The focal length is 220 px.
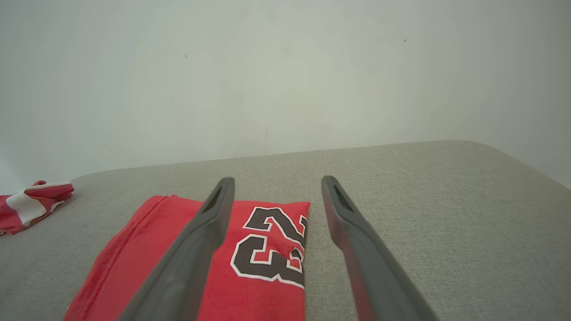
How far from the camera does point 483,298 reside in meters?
0.175

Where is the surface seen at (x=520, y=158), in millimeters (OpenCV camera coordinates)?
(697, -56, 619)

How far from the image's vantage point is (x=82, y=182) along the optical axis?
1.737 ft

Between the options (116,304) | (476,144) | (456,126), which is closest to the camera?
(116,304)

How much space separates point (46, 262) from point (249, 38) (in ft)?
1.983

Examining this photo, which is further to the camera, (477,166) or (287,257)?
(477,166)

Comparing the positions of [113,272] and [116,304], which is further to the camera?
[113,272]

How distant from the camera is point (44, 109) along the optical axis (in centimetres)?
72.6

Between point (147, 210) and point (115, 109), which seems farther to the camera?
point (115, 109)

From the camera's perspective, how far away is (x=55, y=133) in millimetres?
766

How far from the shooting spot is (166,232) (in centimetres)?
25.0

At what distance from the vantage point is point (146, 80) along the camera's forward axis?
0.643 m

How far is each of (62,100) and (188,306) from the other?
1013mm

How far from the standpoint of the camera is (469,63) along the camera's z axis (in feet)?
1.744

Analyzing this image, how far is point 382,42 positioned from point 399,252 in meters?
0.533

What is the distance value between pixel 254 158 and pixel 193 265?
43.5cm

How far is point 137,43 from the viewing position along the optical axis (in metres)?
0.598

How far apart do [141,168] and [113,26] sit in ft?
1.365

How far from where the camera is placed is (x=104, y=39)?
0.603 meters

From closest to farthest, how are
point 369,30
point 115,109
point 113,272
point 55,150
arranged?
point 113,272, point 369,30, point 115,109, point 55,150

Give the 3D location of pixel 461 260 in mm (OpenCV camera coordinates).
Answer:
(170, 81, 206)

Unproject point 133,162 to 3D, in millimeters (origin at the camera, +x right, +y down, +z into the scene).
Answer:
(-549, -53, 781)

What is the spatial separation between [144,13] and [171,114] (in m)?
0.269
